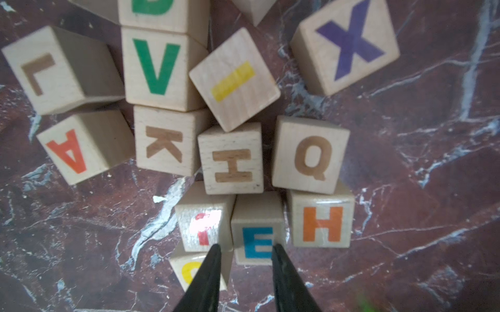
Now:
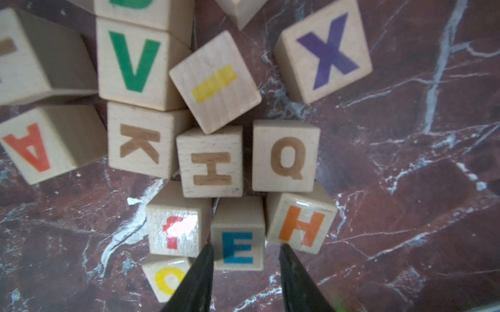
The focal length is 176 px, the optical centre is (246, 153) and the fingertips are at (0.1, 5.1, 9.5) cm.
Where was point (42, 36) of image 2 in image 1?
[75, 49]
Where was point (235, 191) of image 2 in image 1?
[256, 187]
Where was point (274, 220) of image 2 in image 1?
[293, 214]
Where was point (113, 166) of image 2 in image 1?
[140, 166]
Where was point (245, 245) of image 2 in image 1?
[266, 239]
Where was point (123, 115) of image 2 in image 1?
[148, 118]
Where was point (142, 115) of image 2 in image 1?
[165, 117]
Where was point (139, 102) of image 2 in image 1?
[163, 105]
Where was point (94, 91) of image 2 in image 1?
[120, 97]
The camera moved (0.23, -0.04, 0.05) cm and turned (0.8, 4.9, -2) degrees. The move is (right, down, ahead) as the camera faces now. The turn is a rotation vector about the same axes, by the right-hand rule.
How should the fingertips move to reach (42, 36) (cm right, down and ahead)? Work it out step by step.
Match in image 1: (75, 49)
Lens distortion: small
With the camera's turn undone = (75, 49) rotated by (-0.8, -4.9, 2) degrees = (49, 36)
Disparity in x = 49 - 42 = 7 px, too small to triangulate
Estimated depth ~ 7.7 cm
Right of the camera ~ -8.9 cm
Down from the camera ~ -4.8 cm
From the fingertips = (right, down, depth) - fingertips = (-8.9, -4.8, 7.7) - (0.1, 5.1, 9.5) = (-9.0, -9.9, -1.8) cm
Between the fingers? no
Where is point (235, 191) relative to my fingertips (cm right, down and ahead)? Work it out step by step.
Match in image 1: (256, 187)
Lens distortion: small
With the camera's turn undone = (256, 187) rotated by (-0.8, -4.9, 2) degrees = (240, 190)
Disparity in x = 240 - 235 = 5 px, too small to triangulate
Estimated depth ~ 8.7 cm
Right of the camera = (x - centre x) * depth / focal length = (235 - 246) * 8.7 / 176 = -0.5 cm
Down from the camera = (y - centre y) * depth / focal length = (191 - 153) * 8.7 / 176 = 1.9 cm
From the fingertips = (right, down, depth) - fingertips = (-0.5, 1.9, 8.7) - (0.1, 5.1, 9.5) = (-0.6, -3.2, -0.8) cm
Between the fingers? no
